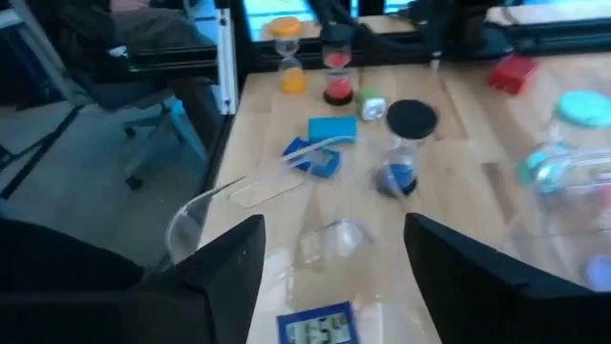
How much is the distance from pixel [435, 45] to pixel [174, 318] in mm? ~541 millimetres
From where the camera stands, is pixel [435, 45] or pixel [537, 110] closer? pixel [537, 110]
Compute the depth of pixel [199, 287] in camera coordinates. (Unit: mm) ~58 millimetres
